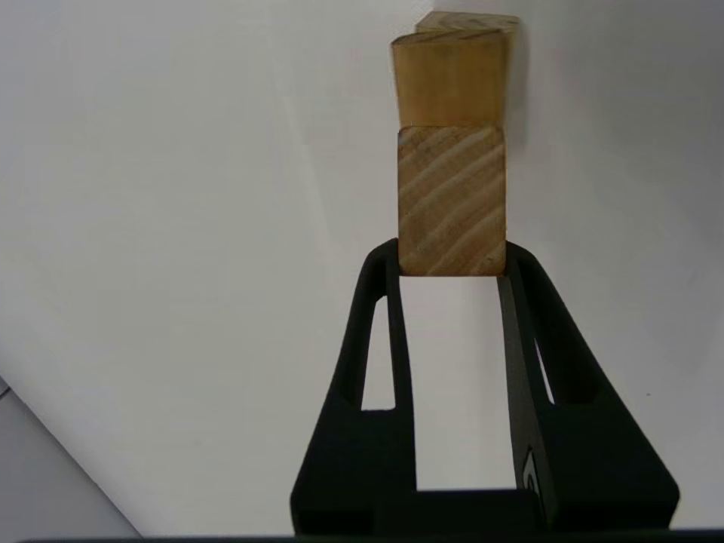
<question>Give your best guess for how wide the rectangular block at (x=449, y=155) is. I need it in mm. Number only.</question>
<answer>23</answer>
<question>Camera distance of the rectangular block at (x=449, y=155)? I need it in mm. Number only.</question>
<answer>106</answer>
